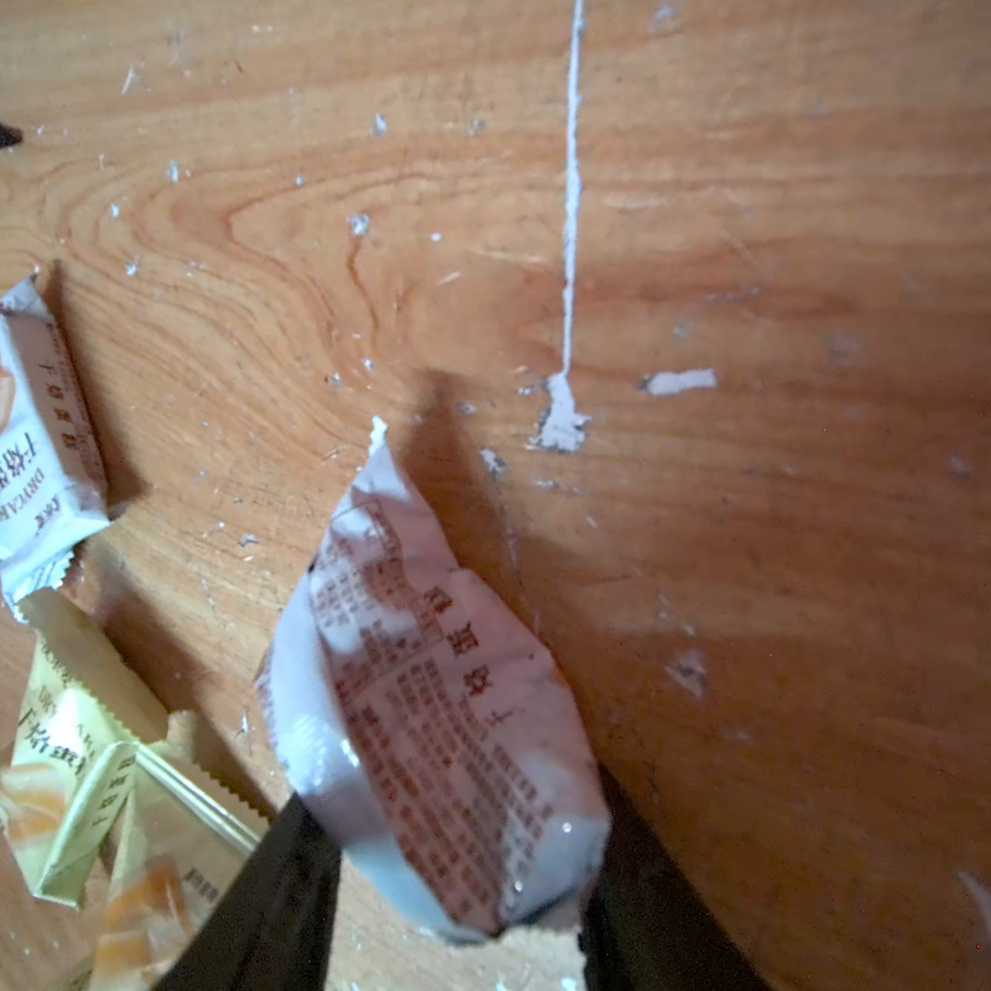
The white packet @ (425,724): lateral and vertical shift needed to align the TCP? Approximately 0.5 cm left and 2.6 cm up.
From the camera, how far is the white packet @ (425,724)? Close to 7.7 cm.
